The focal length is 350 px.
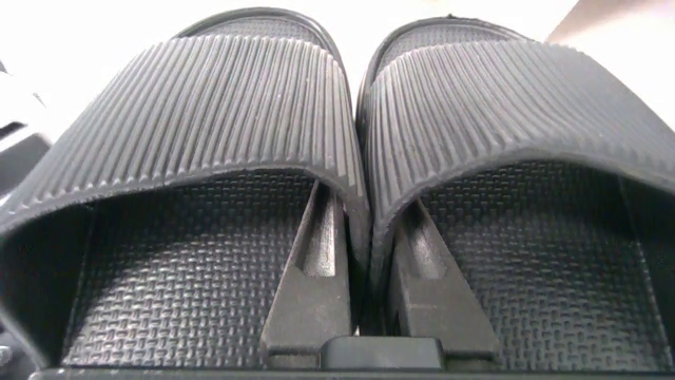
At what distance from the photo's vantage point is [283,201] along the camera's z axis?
102 millimetres

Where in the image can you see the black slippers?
[348,137]
